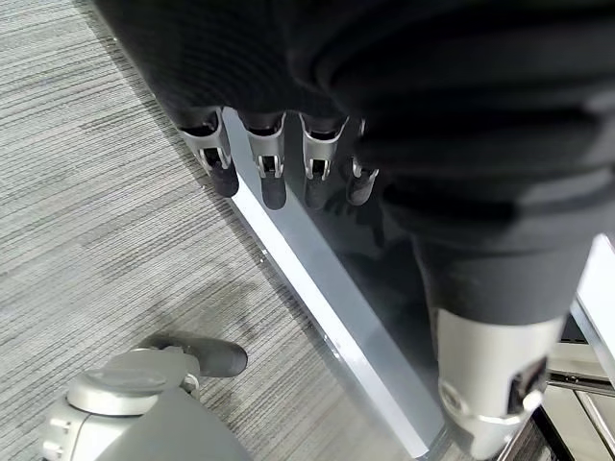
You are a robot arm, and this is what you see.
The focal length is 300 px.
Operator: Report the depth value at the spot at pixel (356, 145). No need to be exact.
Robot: 7 centimetres
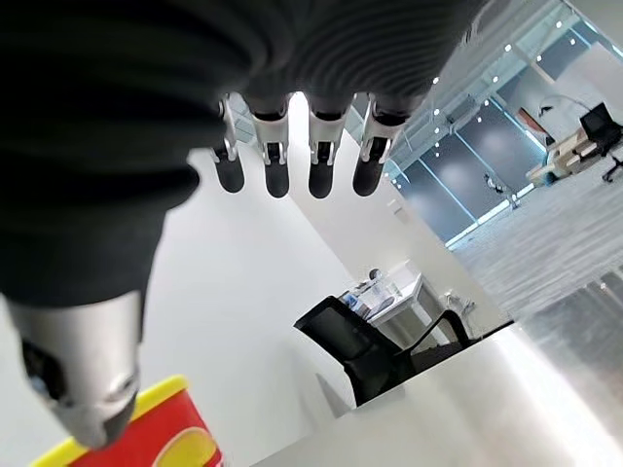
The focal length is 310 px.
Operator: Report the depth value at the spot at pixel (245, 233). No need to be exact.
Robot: 128 centimetres
